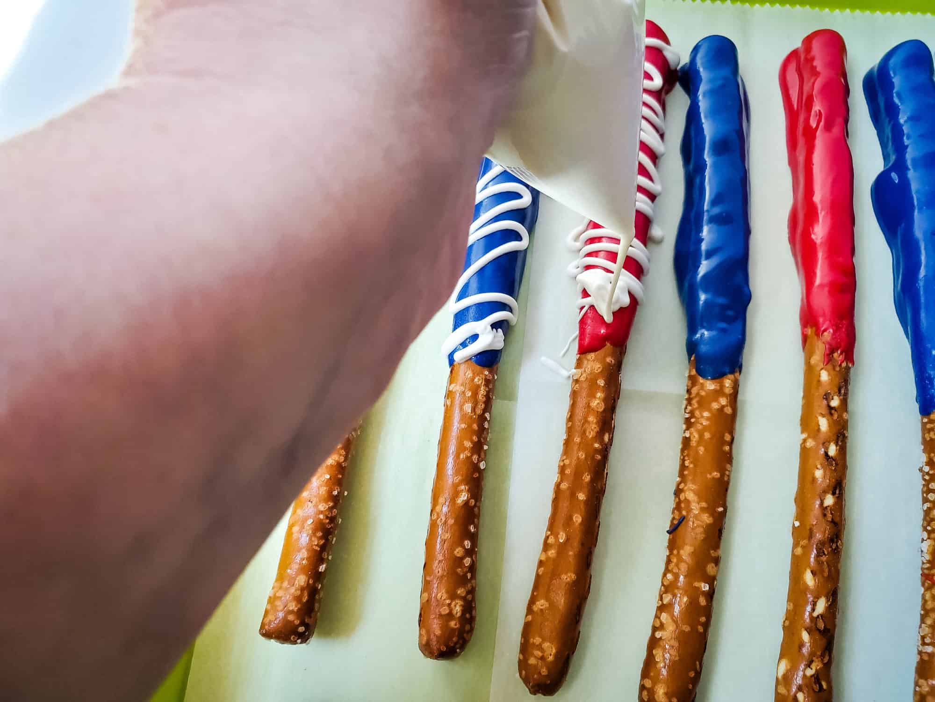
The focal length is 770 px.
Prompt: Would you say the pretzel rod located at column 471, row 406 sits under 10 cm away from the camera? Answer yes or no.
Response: No

